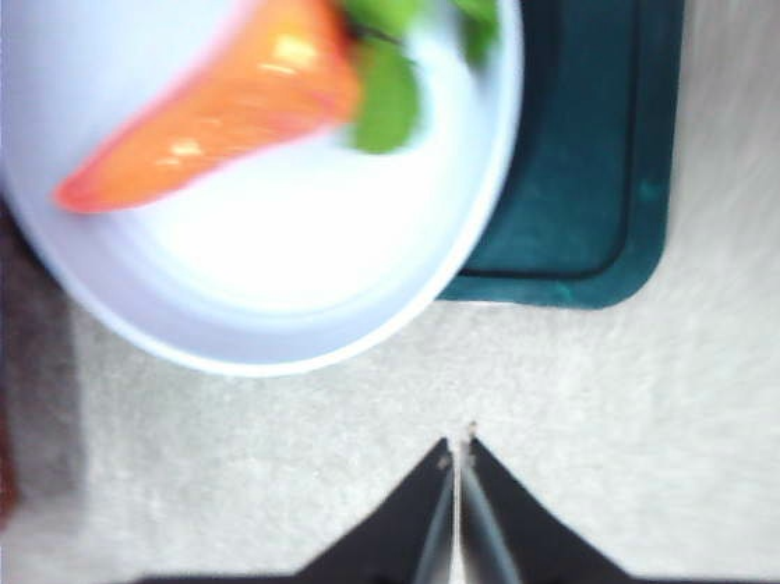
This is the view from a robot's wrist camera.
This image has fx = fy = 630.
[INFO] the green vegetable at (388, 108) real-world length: 0.032 metres
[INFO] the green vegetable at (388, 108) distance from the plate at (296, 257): 0.068 metres
